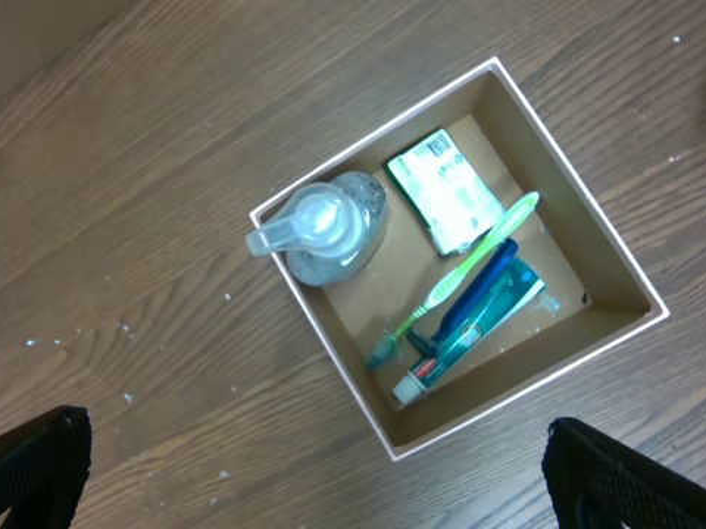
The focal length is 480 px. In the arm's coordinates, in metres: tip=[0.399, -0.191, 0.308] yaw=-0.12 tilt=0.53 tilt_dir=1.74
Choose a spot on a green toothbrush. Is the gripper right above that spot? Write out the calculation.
Green toothbrush: at (514, 218)
Where the gripper would land: (374, 323)
Offset right in the image ≈ 0.104 m
Offset up in the image ≈ 0.083 m
Image right, in the arm's axes = (cos(yaw), sin(yaw)) = (cos(-0.12), sin(-0.12)) = (0.993, -0.120)
Image up, in the arm's axes = (-sin(yaw), cos(yaw)) = (0.120, 0.993)
Move = offset right · image right + offset up · image up = 0.104 · (0.993, -0.120) + 0.083 · (0.120, 0.993) = (0.113, 0.070) m
Target = tip + move = (0.399, -0.191) + (0.113, 0.070) = (0.512, -0.121) m
Distance to move = √(0.113² + 0.070²) = 0.133 m
Lined up (within 0.02 m)? 0.133 ≥ 0.02, so no
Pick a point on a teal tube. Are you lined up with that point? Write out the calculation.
Teal tube: at (516, 287)
Where the gripper would land: (374, 323)
Offset right in the image ≈ 0.112 m
Offset up in the image ≈ 0.032 m
Image right, in the arm's axes = (cos(yaw), sin(yaw)) = (cos(-0.12), sin(-0.12)) = (0.993, -0.120)
Image up, in the arm's axes = (-sin(yaw), cos(yaw)) = (0.120, 0.993)
Move = offset right · image right + offset up · image up = 0.112 · (0.993, -0.120) + 0.032 · (0.120, 0.993) = (0.115, 0.018) m
Target = tip + move = (0.399, -0.191) + (0.115, 0.018) = (0.514, -0.173) m
Distance to move = √(0.115² + 0.018²) = 0.116 m
Lined up (within 0.02 m)? 0.116 ≥ 0.02, so no
